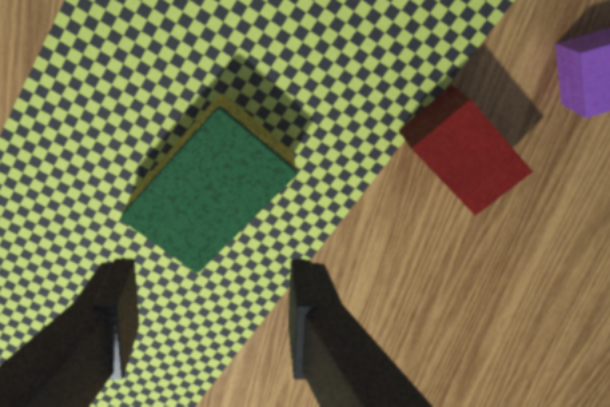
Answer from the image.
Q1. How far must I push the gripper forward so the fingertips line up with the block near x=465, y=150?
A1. 7.6 inches or so.

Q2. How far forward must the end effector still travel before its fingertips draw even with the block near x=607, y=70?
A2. About 7.7 inches, forward only.

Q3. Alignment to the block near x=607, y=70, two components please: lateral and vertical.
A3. Go 8.9 inches to the right and 1.0 inches up.

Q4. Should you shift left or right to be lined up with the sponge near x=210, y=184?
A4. Easy: left.

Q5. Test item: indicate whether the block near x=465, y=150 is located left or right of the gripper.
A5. Hmm, right.

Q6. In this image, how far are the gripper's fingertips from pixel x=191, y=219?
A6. 8.3 inches, roughly.

